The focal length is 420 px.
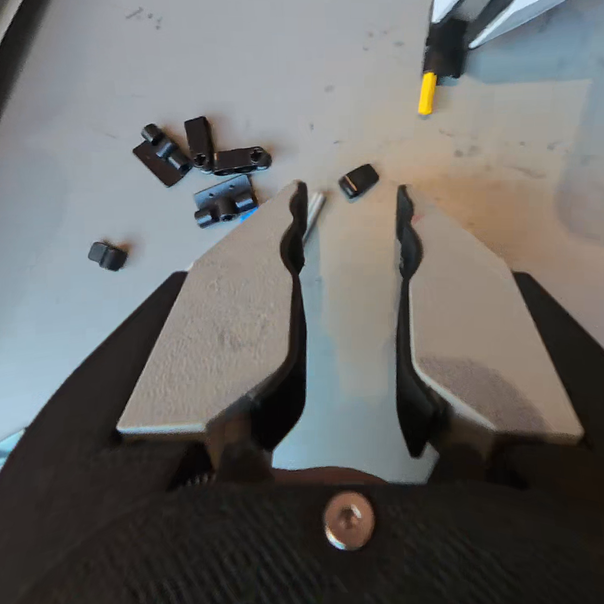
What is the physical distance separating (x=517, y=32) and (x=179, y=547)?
0.188 metres

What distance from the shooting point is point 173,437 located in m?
0.070

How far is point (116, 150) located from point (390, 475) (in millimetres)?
168

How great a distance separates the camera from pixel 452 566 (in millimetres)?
50

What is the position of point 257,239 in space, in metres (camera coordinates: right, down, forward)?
(-0.010, -0.016, 0.105)

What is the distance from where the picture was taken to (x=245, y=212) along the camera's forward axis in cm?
16.8

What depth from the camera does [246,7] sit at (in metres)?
0.167

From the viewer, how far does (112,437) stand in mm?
71

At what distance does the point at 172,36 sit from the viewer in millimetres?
175

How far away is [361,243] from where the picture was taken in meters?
0.159

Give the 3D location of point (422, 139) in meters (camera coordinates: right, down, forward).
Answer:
(0.048, -0.065, 0.153)

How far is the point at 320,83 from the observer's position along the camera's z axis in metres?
0.161

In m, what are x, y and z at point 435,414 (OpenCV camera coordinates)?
(0.022, 0.018, 0.071)

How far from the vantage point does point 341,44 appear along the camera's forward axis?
0.159 metres

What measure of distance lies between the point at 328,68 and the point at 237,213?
71mm

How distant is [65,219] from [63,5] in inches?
3.96
